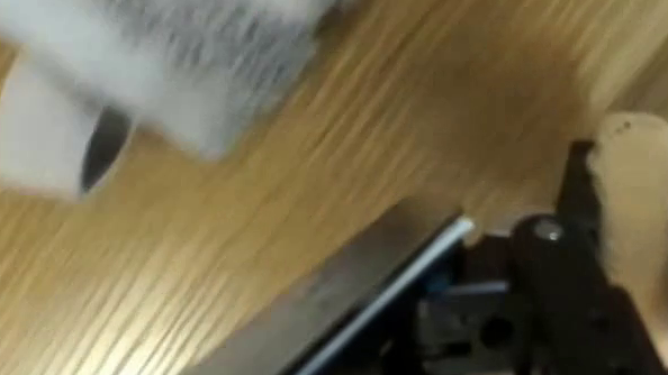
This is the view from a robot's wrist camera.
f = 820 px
Question: How far does the spot at (544,152) lie from the point of view of this shot in centimeters? Just the number.
Answer: 19.0

Question: Where along the depth axis is the spot at (63,143), counting from the camera in centimeters? Just the number.
Answer: 18.3

Question: The spot at (569,201) or the spot at (235,280), which one's closer?
Answer: spot at (569,201)

Question: Give me the depth of the spot at (213,164). Answer in centimeters. Just the number.
Answer: 19.1

